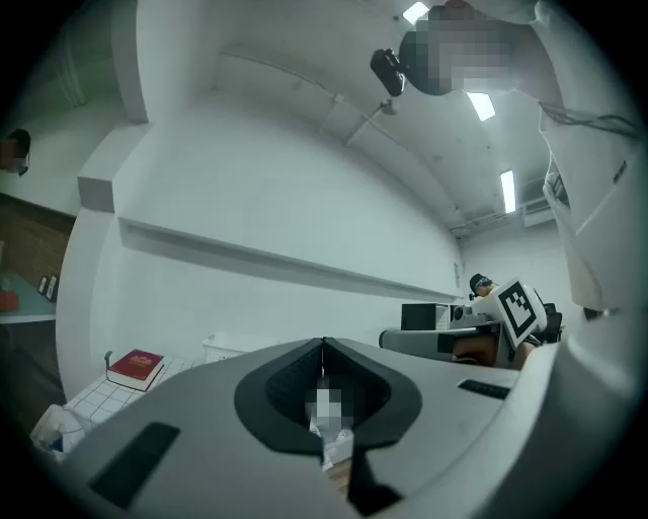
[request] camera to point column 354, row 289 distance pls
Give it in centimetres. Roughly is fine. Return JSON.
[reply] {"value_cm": 149}
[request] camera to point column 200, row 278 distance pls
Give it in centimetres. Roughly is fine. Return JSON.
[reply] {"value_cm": 86}
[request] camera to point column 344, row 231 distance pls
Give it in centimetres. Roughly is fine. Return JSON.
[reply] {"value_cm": 135}
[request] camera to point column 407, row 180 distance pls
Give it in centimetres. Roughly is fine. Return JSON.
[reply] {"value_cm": 220}
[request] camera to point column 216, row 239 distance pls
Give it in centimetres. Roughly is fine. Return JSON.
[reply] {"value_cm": 83}
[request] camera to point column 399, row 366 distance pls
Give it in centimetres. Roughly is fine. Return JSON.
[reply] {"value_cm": 6}
